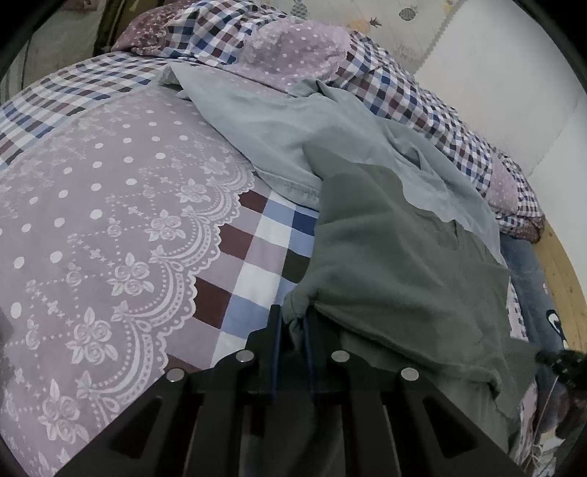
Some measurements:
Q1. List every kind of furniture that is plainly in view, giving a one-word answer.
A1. Bed

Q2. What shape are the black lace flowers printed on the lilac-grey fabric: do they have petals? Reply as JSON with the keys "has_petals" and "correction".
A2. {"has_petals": true, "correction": "The lace flowers are white, not black."}

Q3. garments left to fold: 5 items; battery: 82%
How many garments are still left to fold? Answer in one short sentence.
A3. There are 5 items left to fold.

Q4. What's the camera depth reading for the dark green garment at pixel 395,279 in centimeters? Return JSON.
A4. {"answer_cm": 14.3}

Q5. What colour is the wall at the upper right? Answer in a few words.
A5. White or off-white

